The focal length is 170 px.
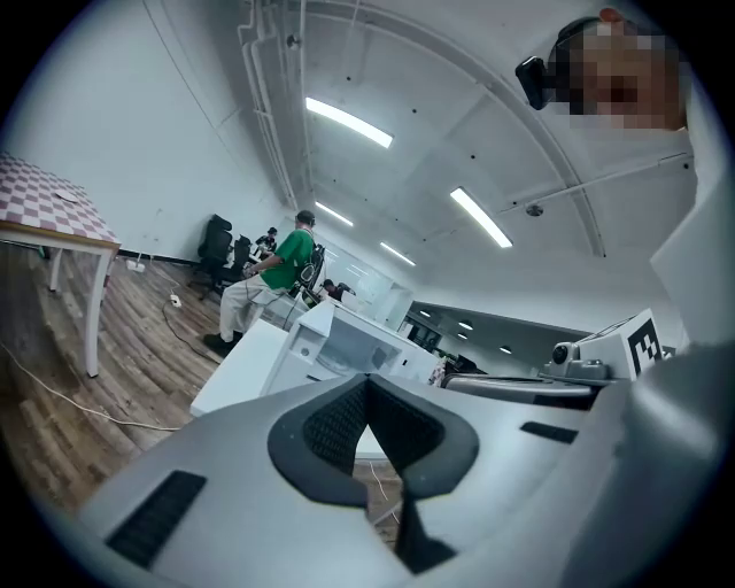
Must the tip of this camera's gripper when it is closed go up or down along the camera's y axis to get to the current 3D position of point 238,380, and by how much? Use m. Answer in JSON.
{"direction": "down", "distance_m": 0.148}

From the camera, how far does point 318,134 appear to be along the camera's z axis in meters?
2.990

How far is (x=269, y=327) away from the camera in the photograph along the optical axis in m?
0.700

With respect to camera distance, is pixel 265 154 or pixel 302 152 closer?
pixel 265 154

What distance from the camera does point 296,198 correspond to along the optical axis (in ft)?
16.258

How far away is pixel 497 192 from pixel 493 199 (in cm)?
19.6

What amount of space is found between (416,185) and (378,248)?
2.672 meters

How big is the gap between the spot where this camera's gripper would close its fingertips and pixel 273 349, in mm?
569

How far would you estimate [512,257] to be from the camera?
313.9cm

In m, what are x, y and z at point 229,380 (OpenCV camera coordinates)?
(-0.297, 0.194, 0.298)

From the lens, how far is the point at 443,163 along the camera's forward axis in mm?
2382

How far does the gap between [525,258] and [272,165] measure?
5970mm

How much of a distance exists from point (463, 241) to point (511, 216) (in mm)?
1628

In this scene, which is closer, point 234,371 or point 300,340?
point 300,340

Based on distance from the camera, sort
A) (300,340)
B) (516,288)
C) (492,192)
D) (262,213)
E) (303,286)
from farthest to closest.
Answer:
(262,213) → (516,288) → (492,192) → (303,286) → (300,340)

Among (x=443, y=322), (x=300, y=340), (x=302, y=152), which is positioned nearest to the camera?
(x=300, y=340)

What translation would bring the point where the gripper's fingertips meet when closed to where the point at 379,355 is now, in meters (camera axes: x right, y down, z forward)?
(0.050, 0.212, 0.587)

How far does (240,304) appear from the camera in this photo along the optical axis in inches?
52.63

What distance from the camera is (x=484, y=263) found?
3848mm

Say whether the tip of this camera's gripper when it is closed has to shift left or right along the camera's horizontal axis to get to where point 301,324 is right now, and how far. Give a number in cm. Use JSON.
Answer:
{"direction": "left", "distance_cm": 6.5}

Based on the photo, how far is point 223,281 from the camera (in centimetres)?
242.0

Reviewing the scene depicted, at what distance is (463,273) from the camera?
172.14 inches

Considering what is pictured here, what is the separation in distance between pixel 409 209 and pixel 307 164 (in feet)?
9.639

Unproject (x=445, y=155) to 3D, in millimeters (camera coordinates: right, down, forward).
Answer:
(1275, -2189, 2227)

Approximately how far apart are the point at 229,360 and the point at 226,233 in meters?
3.020

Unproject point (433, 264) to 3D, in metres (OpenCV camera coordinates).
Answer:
(2.379, -0.951, 5.817)

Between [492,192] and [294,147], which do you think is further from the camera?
[294,147]
